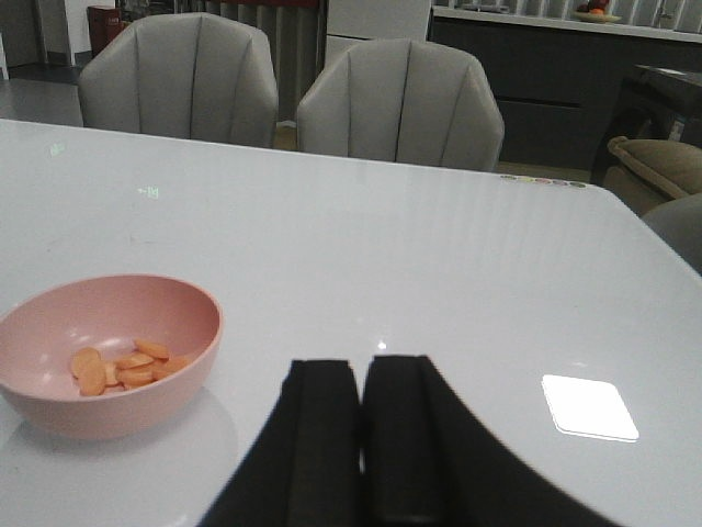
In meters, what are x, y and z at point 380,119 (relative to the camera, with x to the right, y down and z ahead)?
(0.079, -0.322, 1.324)

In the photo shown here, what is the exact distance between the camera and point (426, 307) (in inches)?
19.76

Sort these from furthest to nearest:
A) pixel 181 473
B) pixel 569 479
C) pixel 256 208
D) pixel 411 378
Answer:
pixel 256 208
pixel 569 479
pixel 181 473
pixel 411 378

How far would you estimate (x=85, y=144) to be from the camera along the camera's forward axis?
0.852 meters

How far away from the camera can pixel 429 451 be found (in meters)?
0.089

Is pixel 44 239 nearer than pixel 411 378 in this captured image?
No

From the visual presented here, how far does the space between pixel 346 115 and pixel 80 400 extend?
1.107 meters

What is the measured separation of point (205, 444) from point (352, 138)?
106.9 centimetres

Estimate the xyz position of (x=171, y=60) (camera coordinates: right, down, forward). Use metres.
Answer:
(-0.442, -0.476, 1.364)

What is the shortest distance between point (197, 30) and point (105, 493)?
4.255ft

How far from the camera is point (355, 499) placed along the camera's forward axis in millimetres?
77

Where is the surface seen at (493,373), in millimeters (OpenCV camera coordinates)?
(113, 96, 423)

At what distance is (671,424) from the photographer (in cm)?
39.0

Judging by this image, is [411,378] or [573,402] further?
[573,402]

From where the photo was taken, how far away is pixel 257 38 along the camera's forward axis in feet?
4.402

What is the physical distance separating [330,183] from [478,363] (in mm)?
420

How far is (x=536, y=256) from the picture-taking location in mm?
626

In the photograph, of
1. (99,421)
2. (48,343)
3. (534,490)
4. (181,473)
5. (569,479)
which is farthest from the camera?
(48,343)

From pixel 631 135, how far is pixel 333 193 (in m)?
1.553

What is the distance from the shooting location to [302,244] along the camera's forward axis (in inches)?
23.62

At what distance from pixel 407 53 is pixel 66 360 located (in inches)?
45.24

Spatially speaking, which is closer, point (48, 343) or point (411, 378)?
point (411, 378)

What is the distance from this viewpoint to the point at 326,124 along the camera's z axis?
126.8 cm
